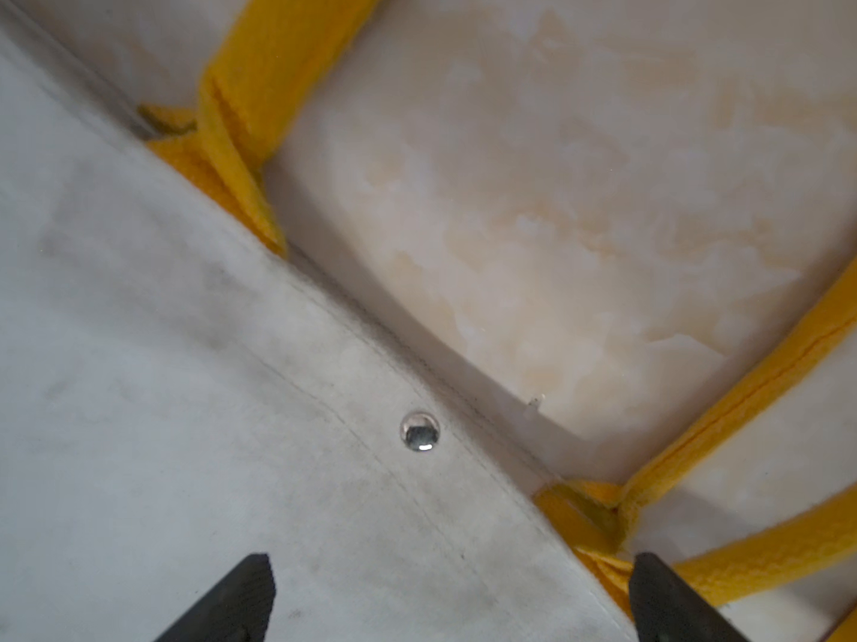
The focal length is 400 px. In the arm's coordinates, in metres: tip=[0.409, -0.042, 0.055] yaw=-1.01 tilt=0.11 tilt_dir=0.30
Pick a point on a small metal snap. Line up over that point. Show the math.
Small metal snap: pixel (419, 430)
Where the gripper would land: (449, 463)
Error right in the image ~ -0.009 m
Error up in the image ~ 0.016 m
Image right, in the arm's axes = (cos(yaw), sin(yaw)) = (cos(-1.01), sin(-1.01)) = (0.532, -0.847)
Image up, in the arm's axes = (-sin(yaw), cos(yaw)) = (0.847, 0.532)
Move = error right * image right + error up * image up = -0.009 * (0.532, -0.847) + 0.016 * (0.847, 0.532) = (0.009, 0.016) m
Goal = tip + move = (0.409, -0.042) + (0.009, 0.016) = (0.418, -0.026) m
Distance to move = sqrt(0.009**2 + 0.016**2) = 0.018 m
Already lined up (within 0.02 m)? 0.018 < 0.02, so yes
